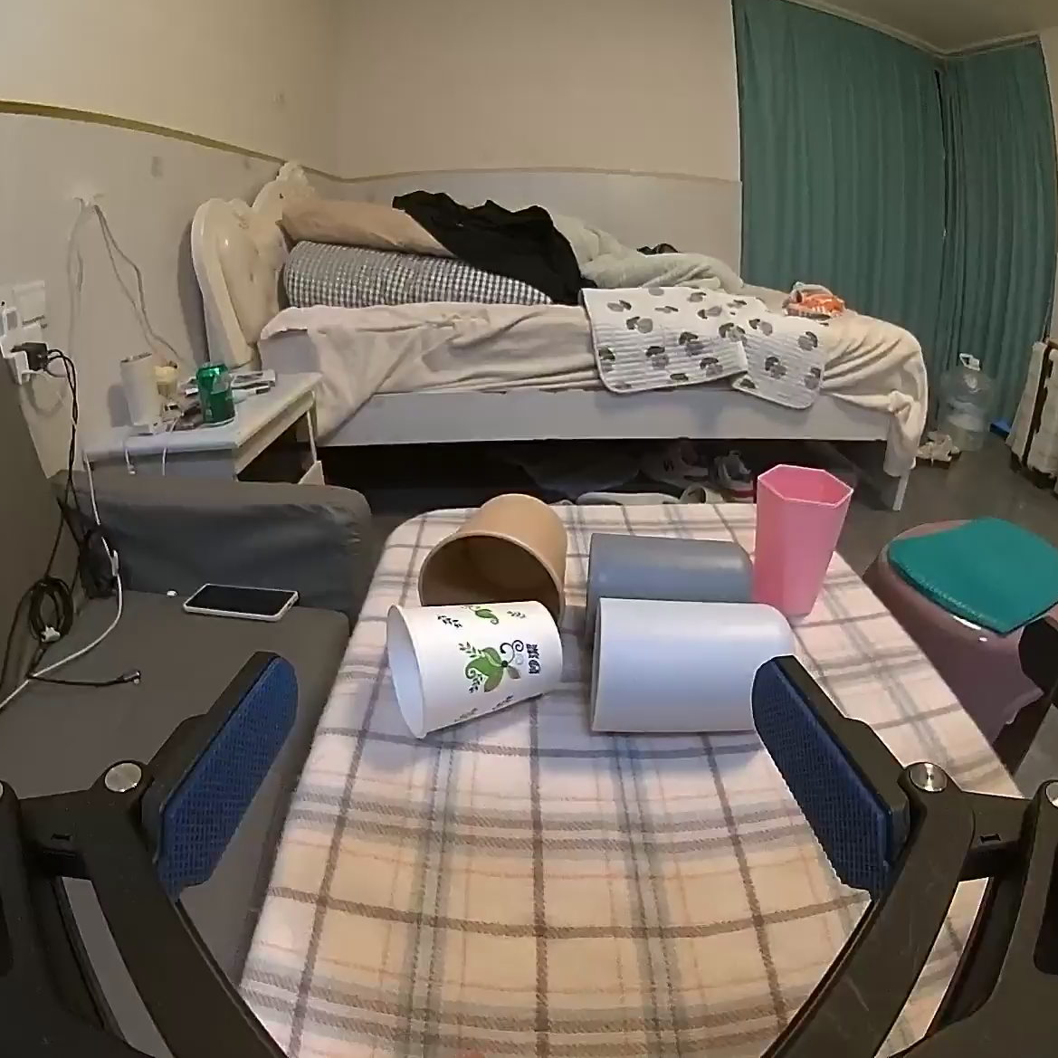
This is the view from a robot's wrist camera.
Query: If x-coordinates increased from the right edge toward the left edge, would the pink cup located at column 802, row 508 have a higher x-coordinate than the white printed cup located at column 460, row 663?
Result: No
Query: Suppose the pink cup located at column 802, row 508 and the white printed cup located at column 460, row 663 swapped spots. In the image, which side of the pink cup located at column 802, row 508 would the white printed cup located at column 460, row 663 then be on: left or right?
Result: Right
